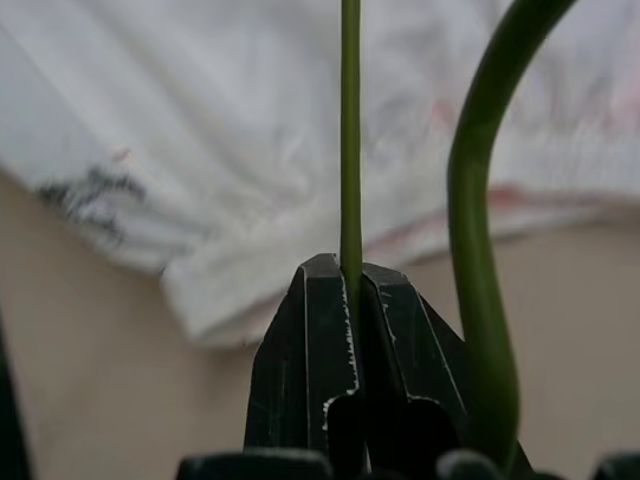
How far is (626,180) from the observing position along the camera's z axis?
0.20 metres

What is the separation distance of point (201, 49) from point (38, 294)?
0.375ft

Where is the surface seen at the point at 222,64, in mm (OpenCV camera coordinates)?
(-39, -72, 190)

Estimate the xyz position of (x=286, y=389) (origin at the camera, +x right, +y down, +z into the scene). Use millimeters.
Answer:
(-4, 19, 60)

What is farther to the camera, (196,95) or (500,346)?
(196,95)

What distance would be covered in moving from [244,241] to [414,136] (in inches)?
3.34

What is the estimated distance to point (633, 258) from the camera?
22.0 centimetres

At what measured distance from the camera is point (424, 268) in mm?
198

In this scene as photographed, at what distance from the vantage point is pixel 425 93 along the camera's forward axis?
0.20m

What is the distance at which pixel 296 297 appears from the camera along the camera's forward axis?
0.07 metres

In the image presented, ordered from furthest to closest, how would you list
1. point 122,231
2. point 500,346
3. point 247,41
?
1. point 247,41
2. point 122,231
3. point 500,346

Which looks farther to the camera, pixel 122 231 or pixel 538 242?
pixel 538 242

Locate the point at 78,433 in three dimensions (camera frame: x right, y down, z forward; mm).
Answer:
(-84, 67, 159)

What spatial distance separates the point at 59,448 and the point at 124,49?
0.490 ft

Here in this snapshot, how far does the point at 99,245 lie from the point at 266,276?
0.05 meters

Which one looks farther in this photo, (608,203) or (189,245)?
(608,203)

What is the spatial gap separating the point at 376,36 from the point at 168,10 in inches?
3.47

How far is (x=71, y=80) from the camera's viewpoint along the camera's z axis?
16.8 centimetres

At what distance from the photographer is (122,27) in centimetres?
18.5

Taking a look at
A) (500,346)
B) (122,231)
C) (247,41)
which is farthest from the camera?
(247,41)

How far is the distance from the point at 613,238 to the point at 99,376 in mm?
230

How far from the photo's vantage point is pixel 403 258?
0.19 m

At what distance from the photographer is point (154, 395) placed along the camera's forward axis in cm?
16.5
